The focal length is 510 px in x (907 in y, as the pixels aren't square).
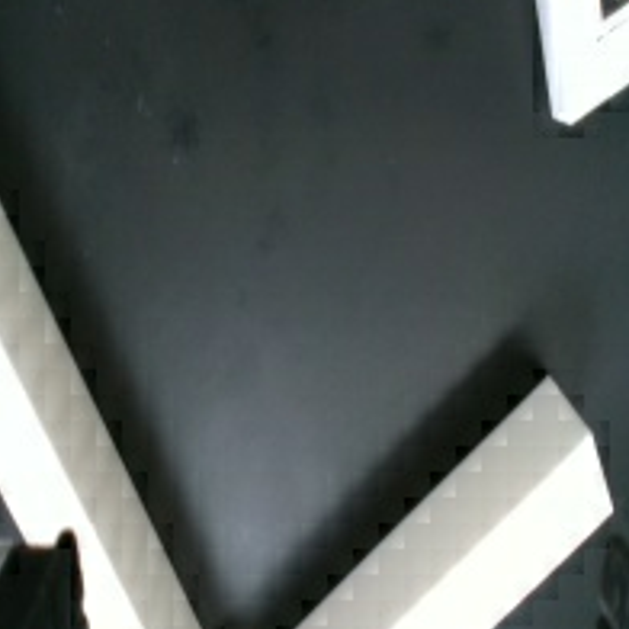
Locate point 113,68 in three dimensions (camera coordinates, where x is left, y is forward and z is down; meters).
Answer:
(0.068, 0.172, -0.047)

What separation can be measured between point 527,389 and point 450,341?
1.33 inches

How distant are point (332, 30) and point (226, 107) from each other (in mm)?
40

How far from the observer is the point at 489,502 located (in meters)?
0.184

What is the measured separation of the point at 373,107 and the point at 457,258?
1.78 inches

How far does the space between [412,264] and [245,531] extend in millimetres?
89

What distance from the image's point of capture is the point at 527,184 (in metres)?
0.188

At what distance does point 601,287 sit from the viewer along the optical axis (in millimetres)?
196

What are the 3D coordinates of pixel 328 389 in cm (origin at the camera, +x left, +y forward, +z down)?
(-0.6, 19.7, 1.7)

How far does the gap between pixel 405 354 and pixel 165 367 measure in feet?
0.302

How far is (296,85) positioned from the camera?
17.7 cm

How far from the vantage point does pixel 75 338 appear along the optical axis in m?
0.187

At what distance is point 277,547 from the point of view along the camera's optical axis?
207 mm

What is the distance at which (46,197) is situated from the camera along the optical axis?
0.178 meters

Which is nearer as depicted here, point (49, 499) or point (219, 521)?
point (49, 499)

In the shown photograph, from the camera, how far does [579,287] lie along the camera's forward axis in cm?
19.6

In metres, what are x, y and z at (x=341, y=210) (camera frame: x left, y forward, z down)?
(-0.010, 0.185, -0.021)

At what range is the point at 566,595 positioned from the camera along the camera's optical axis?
219mm

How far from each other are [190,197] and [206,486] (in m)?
0.065
